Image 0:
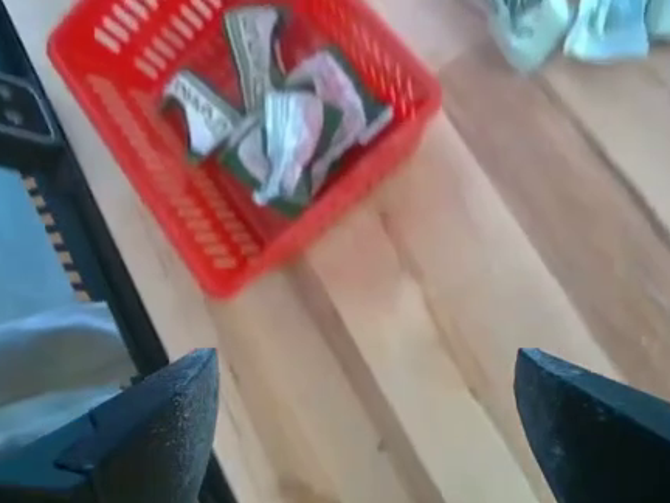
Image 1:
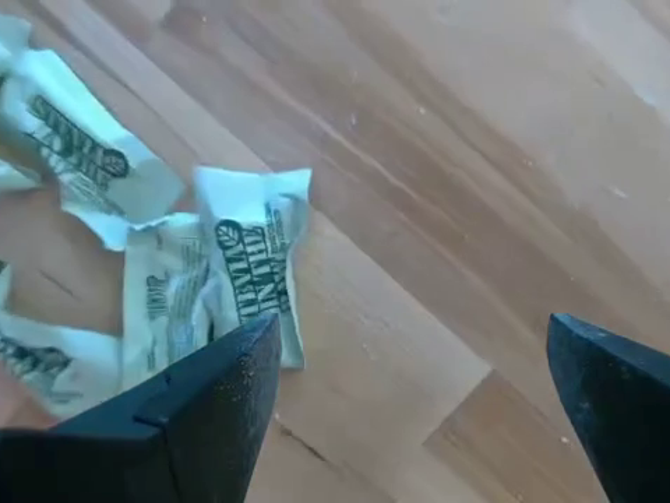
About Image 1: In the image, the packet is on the left.
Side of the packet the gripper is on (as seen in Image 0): left
